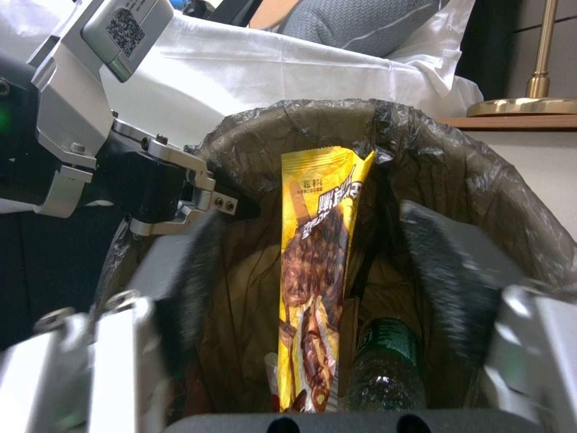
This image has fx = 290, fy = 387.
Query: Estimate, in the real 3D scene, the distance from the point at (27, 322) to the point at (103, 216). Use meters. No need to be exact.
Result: 0.11 meters
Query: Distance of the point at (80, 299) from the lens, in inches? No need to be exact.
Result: 13 inches
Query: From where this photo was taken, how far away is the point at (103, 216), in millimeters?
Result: 337 millimeters
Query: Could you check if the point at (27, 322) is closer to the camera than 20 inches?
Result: yes
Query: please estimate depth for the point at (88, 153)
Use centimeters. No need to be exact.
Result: 14 centimeters
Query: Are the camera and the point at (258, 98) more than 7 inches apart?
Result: yes
